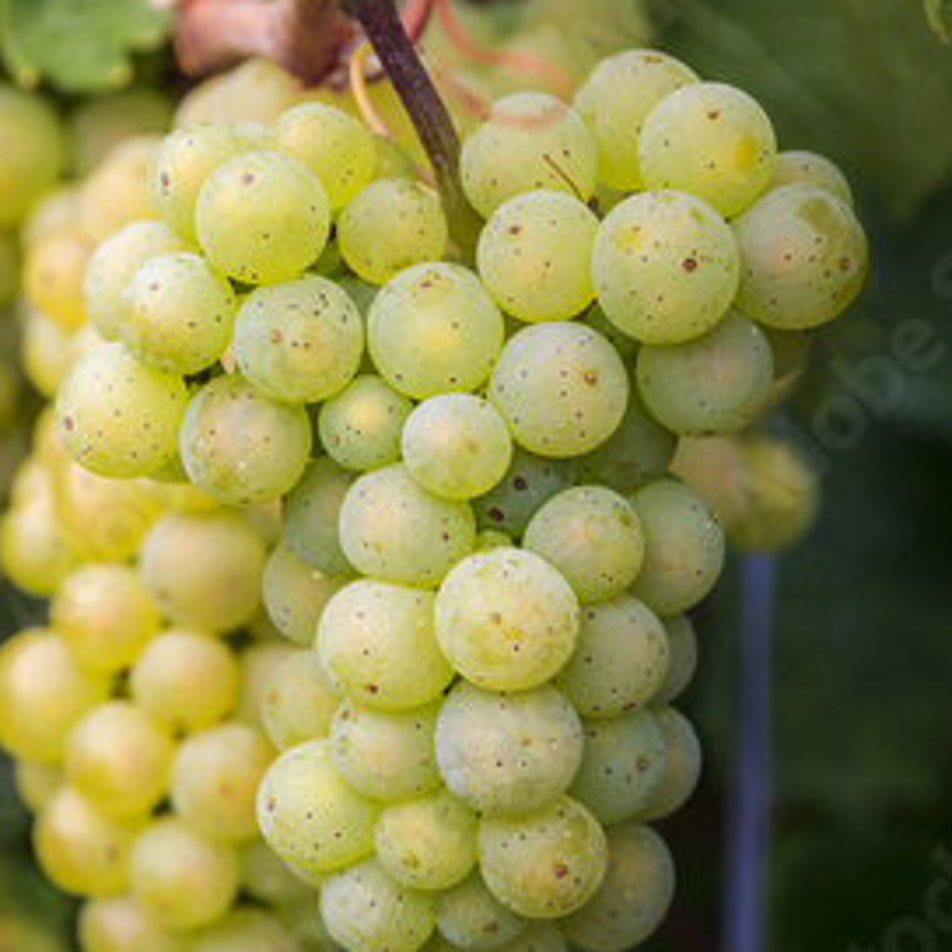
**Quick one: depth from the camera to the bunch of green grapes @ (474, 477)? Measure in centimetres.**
24 cm.

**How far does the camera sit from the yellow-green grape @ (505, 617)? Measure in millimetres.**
233 mm.

